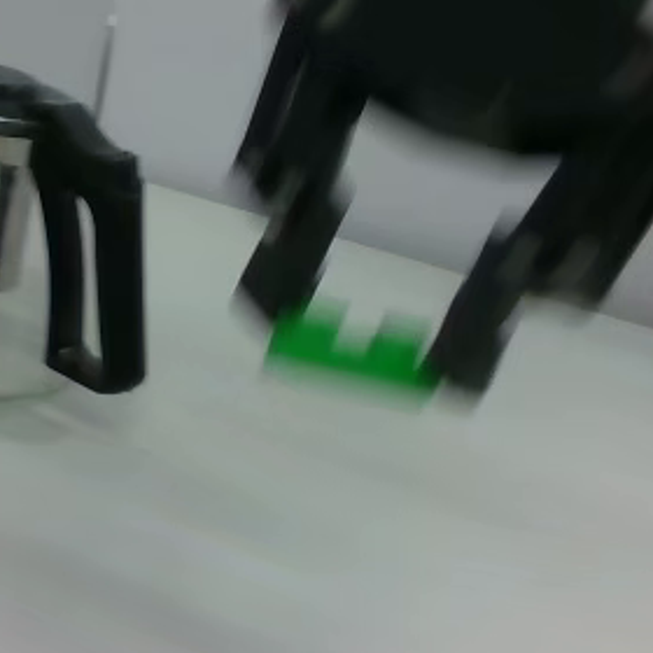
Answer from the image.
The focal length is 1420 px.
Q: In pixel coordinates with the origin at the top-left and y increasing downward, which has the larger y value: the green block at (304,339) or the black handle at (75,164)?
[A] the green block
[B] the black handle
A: A
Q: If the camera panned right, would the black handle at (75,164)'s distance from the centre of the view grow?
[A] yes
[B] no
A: A
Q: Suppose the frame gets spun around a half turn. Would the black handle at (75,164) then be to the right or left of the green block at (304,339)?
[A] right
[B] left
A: A
